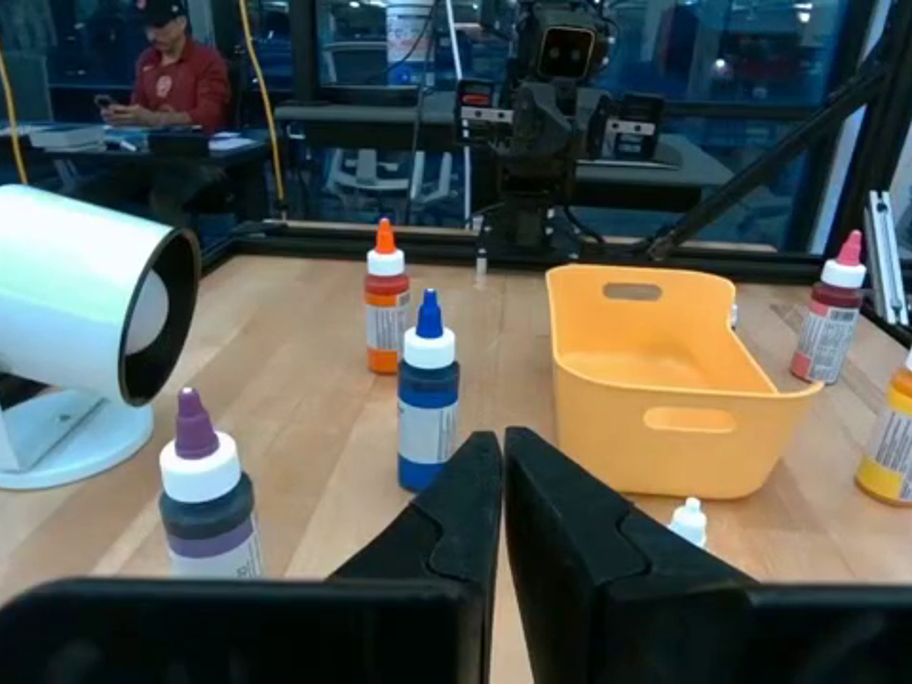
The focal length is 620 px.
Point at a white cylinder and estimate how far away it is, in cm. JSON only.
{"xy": [38, 257], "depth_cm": 30.9}
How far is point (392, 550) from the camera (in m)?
0.063
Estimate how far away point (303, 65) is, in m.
1.059
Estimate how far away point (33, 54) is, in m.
2.318
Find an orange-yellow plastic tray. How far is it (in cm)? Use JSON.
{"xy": [677, 418], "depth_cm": 34.1}
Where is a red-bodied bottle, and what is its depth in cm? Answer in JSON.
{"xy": [836, 295], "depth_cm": 46.6}
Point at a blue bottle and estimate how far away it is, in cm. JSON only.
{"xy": [428, 367], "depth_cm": 32.5}
